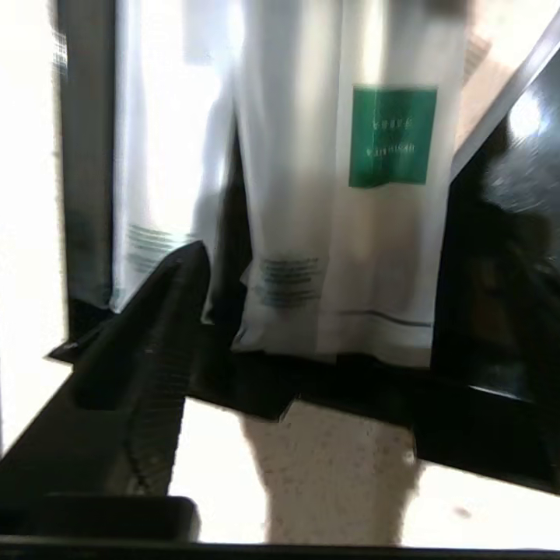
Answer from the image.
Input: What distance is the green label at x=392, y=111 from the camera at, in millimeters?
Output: Maybe 154 mm.
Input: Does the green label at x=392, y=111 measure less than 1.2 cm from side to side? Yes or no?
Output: No
